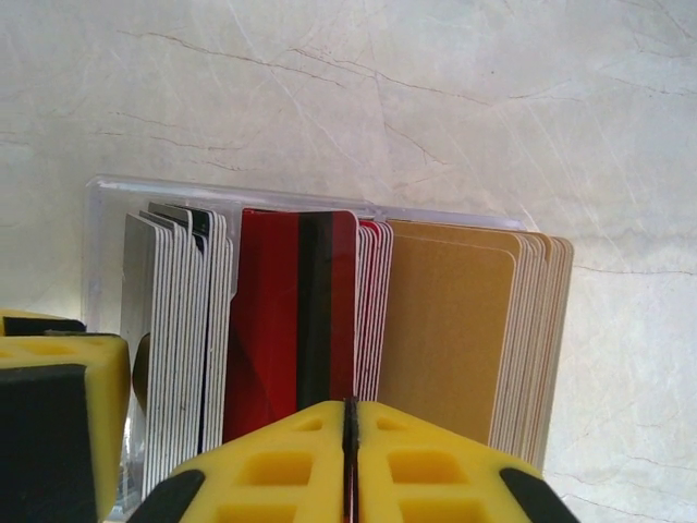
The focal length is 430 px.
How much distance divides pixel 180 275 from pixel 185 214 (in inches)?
0.56

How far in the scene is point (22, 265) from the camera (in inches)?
5.43

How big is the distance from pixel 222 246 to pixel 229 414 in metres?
0.041

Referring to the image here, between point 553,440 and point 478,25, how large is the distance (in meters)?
0.173

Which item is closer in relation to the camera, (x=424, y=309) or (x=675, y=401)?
(x=424, y=309)

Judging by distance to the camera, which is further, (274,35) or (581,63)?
(581,63)

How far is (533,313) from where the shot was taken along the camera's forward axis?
87 mm

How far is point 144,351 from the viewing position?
9.7 cm

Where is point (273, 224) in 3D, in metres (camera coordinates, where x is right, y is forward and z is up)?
(-0.017, 0.102, 0.009)

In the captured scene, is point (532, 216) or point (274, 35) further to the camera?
point (532, 216)

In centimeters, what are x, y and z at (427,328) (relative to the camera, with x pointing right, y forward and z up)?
(2.0, 10.0, -1.5)

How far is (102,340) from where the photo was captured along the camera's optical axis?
0.099 m

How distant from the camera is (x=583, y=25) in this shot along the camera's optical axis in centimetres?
16.3

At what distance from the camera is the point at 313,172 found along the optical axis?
0.496 ft

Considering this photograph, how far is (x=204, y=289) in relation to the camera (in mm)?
95

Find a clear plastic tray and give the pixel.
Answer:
(100, 218)

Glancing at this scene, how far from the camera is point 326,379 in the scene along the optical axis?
0.096m

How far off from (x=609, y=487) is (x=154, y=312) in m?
0.214
